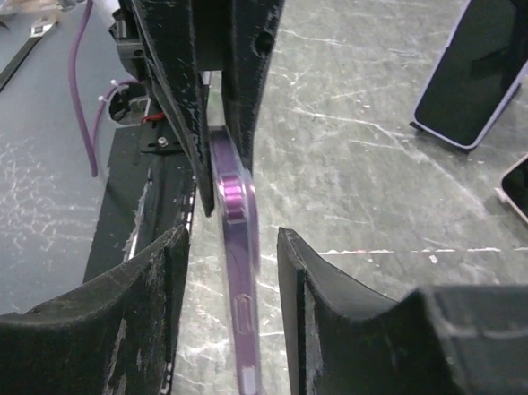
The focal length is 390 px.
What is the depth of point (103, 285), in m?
0.089
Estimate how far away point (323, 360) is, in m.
0.059
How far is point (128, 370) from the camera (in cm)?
7.4
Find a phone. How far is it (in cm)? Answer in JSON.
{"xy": [239, 270], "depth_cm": 14.2}
